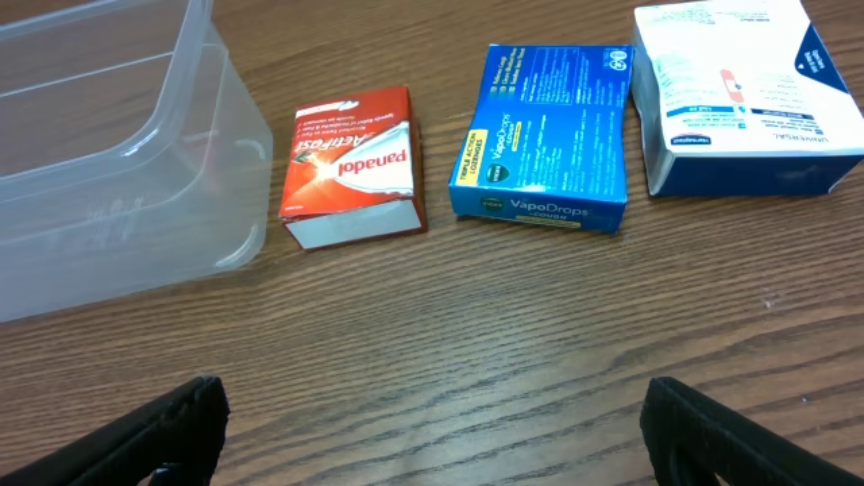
> Right or left: which way to slide the gripper toward the white box @ (743, 93)?
Right
> Right or left: which way to slide the gripper toward the red Panadol box @ (350, 170)?
Left
> How far forward must the end effector still travel before its fingertips draw level with the white box @ (743, 93)?
13.7 centimetres
> What forward advance puts the fingertips level with the red Panadol box @ (350, 170)?
14.8 centimetres
